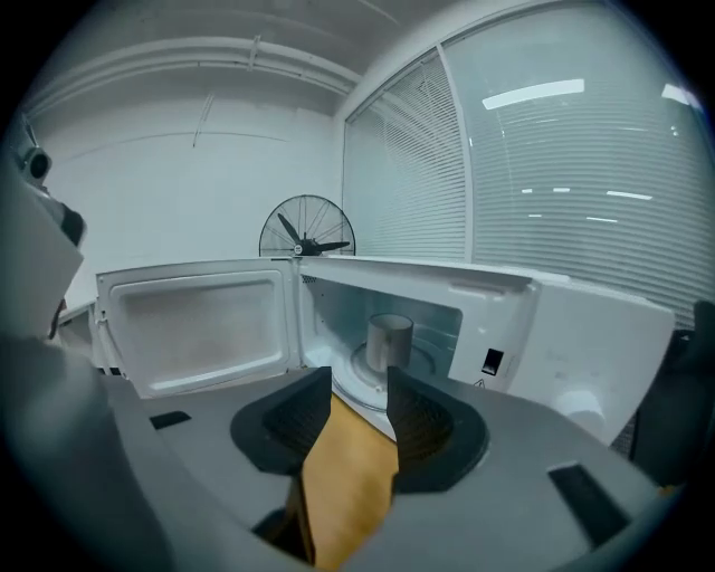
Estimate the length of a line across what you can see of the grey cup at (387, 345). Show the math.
Actual size: about 7.5 cm
Edge pixels: (367, 343), (410, 348)
Size in pixels = sqrt((410 - 367)^2 + (348 - 343)^2) = 43 px
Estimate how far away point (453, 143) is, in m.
0.591
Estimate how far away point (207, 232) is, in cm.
107.6
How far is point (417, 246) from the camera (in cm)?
85.0
